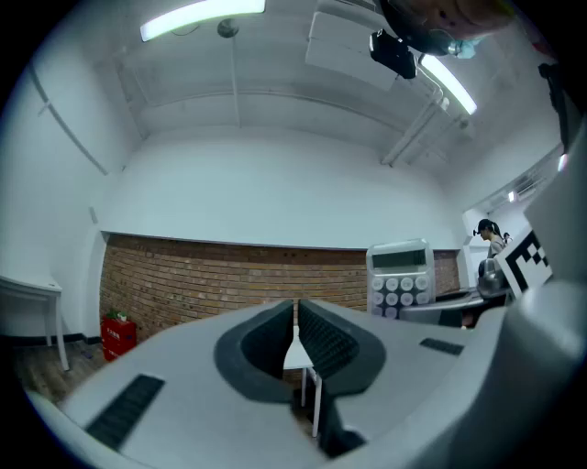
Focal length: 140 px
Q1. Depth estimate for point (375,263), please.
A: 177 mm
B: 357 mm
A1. A

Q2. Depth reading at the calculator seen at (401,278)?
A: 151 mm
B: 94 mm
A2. A

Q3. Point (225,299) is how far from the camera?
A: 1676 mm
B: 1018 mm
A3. B

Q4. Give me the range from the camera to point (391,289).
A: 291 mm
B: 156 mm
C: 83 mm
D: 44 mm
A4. B

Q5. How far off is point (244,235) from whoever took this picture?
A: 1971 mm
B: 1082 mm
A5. B

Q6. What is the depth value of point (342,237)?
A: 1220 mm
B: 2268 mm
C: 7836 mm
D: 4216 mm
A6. A

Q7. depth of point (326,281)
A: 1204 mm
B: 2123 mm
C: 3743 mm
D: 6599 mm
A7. A

